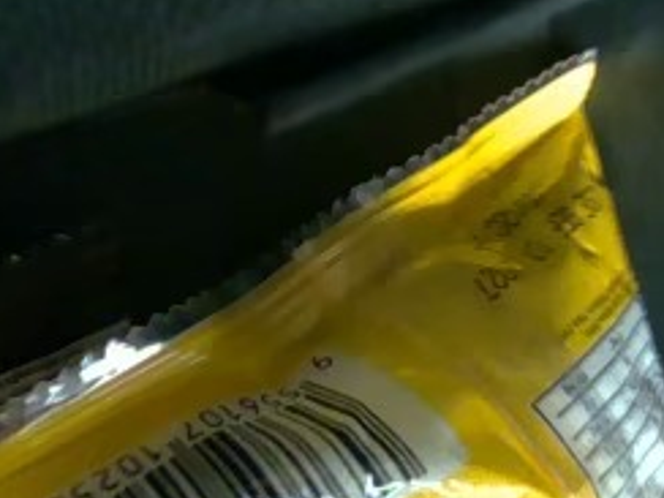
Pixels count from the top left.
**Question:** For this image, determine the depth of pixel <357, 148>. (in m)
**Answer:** Maybe 0.117 m.

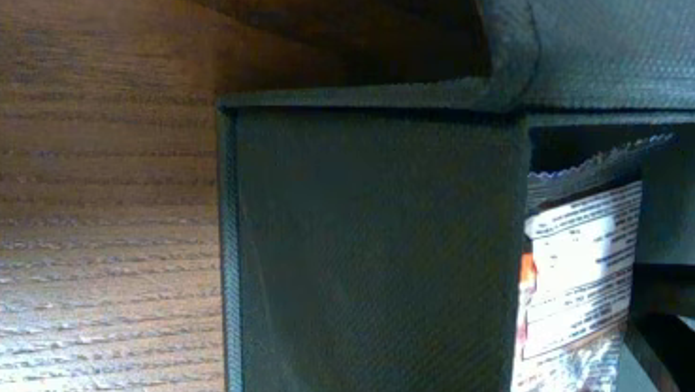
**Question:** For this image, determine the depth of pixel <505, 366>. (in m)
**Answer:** Maybe 0.072 m.

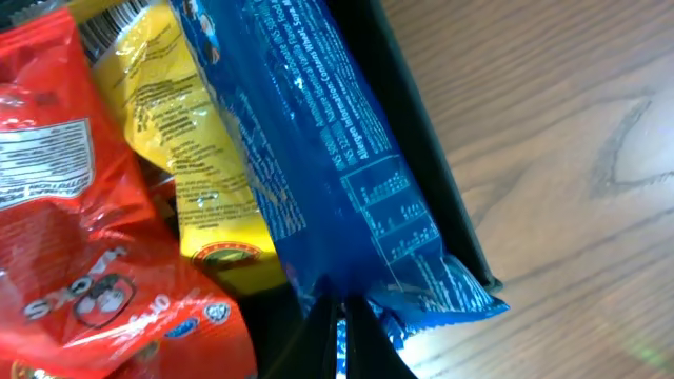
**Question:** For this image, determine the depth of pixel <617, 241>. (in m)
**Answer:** Maybe 0.202 m.

